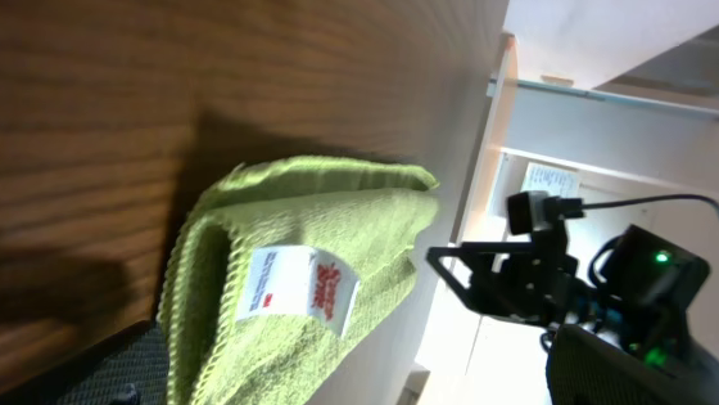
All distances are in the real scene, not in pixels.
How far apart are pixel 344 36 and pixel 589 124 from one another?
10.649 feet

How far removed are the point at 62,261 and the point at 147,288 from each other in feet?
0.089

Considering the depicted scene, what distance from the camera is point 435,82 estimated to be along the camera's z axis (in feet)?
1.236

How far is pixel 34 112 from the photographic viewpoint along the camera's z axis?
0.071 meters

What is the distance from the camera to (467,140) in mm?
805

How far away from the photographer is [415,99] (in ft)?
1.056

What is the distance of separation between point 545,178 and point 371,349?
10.293 feet

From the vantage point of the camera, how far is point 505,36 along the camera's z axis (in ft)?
3.745

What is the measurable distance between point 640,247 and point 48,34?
1.414 ft

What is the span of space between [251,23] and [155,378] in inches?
3.75

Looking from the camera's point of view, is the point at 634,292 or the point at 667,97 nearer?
the point at 634,292

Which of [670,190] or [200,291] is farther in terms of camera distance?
[670,190]

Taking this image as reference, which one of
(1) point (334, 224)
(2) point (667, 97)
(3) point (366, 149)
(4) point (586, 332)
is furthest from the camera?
(2) point (667, 97)

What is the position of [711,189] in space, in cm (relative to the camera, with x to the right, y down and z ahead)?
(234.3, -8.6, 277.6)

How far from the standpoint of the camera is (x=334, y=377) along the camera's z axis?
12.32 inches

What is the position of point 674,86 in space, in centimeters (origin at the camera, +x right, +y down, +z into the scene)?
(145.7, -53.5, 192.1)

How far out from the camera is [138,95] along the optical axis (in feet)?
0.295

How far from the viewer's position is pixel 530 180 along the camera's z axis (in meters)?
3.255

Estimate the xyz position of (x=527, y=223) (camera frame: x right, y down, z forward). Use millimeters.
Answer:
(159, 19, 397)

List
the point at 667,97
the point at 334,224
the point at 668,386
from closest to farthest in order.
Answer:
1. the point at 668,386
2. the point at 334,224
3. the point at 667,97

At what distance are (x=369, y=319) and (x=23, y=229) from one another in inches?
9.48

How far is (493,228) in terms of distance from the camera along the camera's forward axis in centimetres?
331.3

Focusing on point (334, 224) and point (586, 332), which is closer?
point (586, 332)
